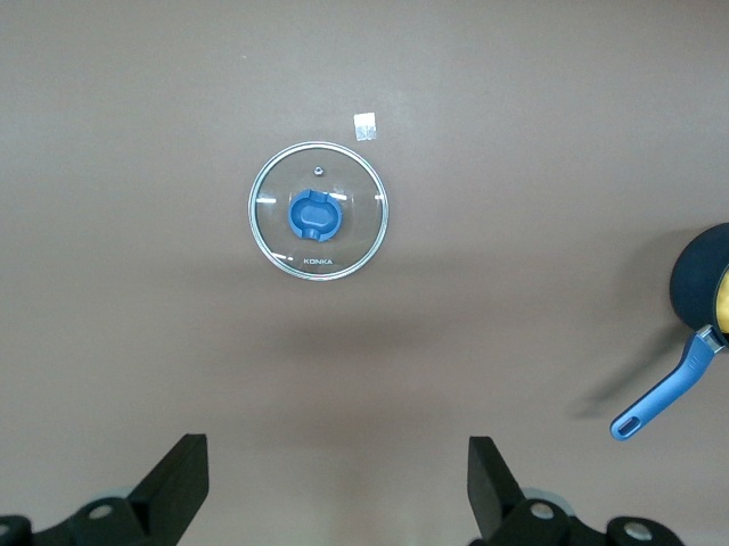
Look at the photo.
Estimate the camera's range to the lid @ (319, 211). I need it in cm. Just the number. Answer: 51.9
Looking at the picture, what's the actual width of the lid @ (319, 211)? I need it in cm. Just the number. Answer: 16.9
